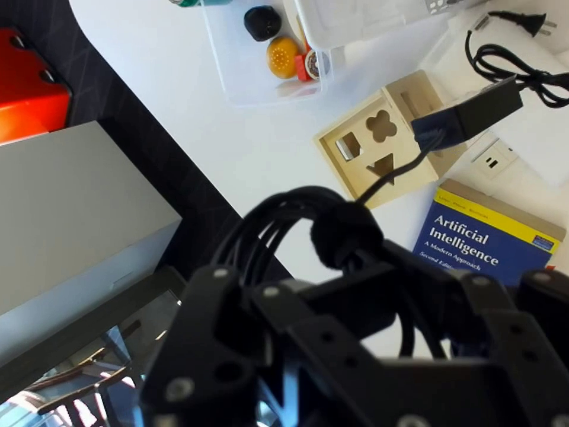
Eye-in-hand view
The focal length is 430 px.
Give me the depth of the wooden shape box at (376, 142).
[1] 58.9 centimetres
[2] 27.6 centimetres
1

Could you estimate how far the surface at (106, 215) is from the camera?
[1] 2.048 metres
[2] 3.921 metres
1

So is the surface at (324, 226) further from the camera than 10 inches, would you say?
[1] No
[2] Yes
1

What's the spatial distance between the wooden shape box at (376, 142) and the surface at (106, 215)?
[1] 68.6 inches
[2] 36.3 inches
1

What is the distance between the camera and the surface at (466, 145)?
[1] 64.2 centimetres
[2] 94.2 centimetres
1

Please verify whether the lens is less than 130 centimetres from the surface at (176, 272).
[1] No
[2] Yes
1

